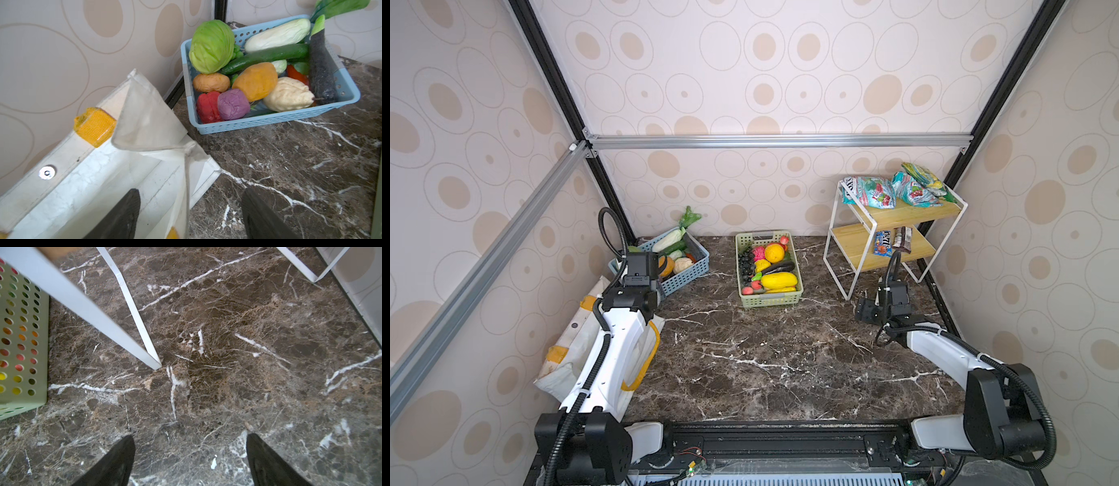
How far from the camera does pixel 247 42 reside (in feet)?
1.057

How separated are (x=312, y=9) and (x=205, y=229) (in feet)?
1.728

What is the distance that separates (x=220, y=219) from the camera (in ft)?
0.881

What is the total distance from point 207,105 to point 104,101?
7.25 inches

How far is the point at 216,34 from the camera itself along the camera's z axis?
24.6 centimetres

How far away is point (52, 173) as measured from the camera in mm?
166

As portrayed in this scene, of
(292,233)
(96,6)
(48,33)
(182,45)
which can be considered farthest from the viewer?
(182,45)

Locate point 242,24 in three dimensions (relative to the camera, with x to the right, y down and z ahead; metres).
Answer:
(0.165, -0.286, 0.440)

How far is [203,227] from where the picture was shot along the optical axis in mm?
268

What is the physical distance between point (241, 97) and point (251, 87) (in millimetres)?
41

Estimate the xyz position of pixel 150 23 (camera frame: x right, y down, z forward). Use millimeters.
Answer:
(-80, -176, 266)

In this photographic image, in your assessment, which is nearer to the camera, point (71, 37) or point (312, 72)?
point (71, 37)

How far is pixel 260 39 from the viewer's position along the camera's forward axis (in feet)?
1.006

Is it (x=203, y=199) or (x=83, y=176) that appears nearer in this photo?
(x=83, y=176)

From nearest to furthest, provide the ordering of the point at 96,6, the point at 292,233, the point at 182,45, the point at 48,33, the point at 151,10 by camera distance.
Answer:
1. the point at 292,233
2. the point at 48,33
3. the point at 96,6
4. the point at 151,10
5. the point at 182,45

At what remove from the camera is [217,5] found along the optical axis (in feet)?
1.380

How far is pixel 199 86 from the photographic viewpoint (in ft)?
1.054

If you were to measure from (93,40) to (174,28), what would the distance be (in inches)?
7.46

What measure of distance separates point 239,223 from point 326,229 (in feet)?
0.494

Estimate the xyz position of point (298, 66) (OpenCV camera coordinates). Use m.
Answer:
(0.242, -0.112, 0.309)

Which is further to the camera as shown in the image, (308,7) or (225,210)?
(308,7)

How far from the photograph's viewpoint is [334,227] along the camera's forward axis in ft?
0.803

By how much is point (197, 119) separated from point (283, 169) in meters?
0.206
